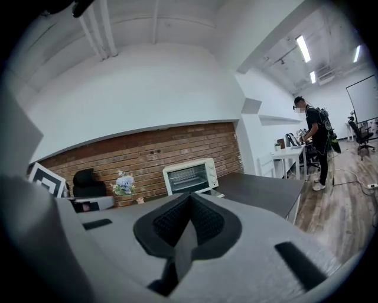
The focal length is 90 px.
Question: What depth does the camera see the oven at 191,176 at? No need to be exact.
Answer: 94 centimeters

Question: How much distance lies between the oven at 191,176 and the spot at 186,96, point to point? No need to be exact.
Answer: 88 centimeters

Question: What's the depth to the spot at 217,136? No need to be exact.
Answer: 113 centimeters

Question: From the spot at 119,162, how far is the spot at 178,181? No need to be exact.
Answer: 65 centimeters

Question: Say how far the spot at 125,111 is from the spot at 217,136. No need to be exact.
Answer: 109 centimeters

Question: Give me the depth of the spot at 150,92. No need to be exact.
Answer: 82 centimeters

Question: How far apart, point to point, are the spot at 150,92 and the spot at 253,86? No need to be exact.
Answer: 143 centimeters

